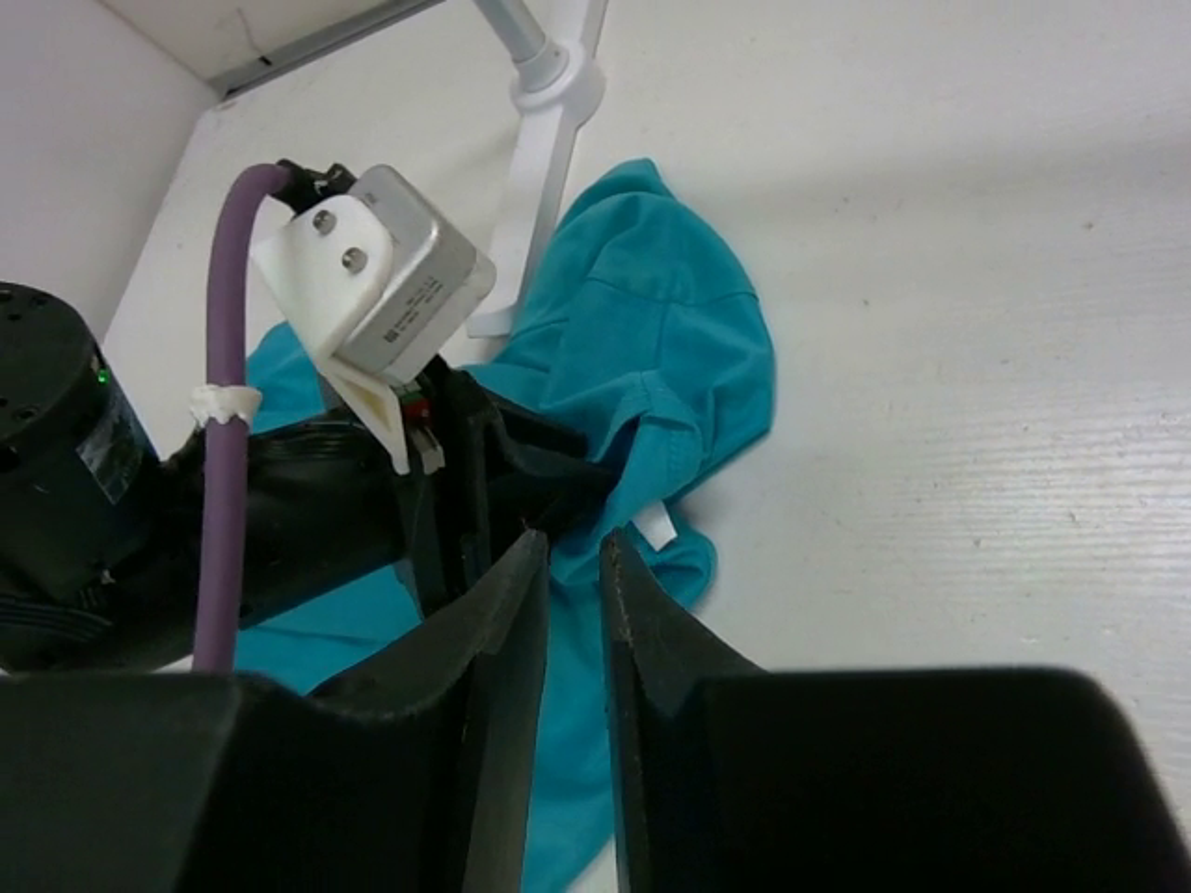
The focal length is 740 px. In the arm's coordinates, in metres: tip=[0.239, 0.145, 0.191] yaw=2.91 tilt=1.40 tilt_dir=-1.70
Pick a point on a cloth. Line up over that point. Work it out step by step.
Cloth: at (639, 343)
Spot straight below the gripper: (812, 685)
Offset right in the image ≈ -0.054 m
Offset up in the image ≈ 0.163 m
Image right, in the arm's axes = (cos(yaw), sin(yaw)) = (cos(2.91), sin(2.91)) = (-0.973, 0.230)
Image up, in the arm's axes = (-sin(yaw), cos(yaw)) = (-0.230, -0.973)
Move = offset right · image right + offset up · image up = -0.054 · (-0.973, 0.230) + 0.163 · (-0.230, -0.973) = (0.015, -0.171) m
New position = tip + move = (0.239, 0.145) + (0.015, -0.171) = (0.254, -0.026) m
Distance to move = √(0.015² + (-0.171)²) = 0.172 m
Lined up to begin with (within 0.02 m)? 0.172 ≥ 0.02, so no
